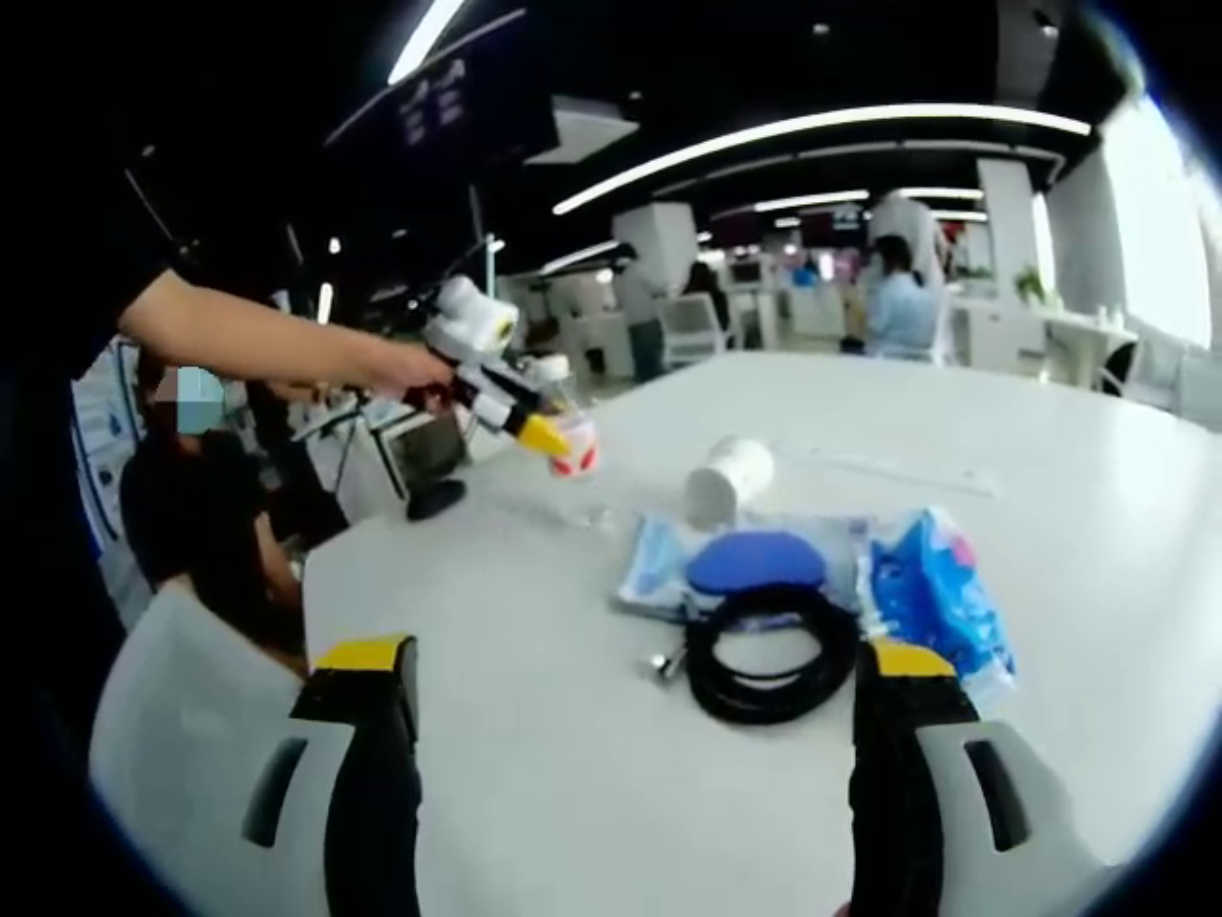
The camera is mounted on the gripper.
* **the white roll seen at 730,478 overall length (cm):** 10.2
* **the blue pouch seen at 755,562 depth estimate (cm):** 30.1
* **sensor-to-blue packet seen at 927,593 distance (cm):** 18.8
